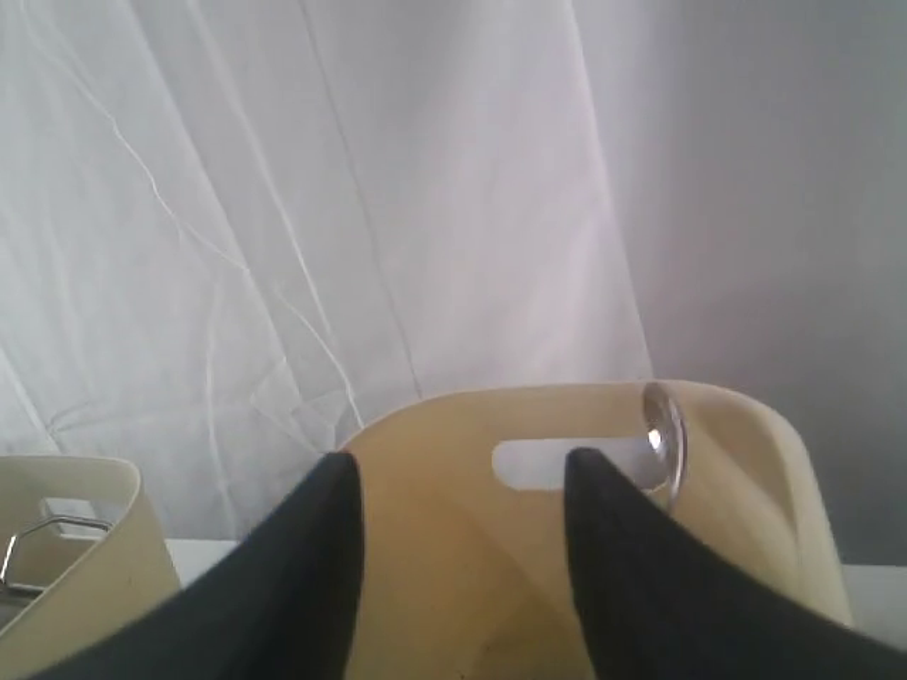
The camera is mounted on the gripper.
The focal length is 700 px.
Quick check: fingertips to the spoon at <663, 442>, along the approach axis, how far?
13.0 cm
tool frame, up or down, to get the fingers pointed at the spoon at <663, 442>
Down
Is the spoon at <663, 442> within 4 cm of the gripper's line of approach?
No
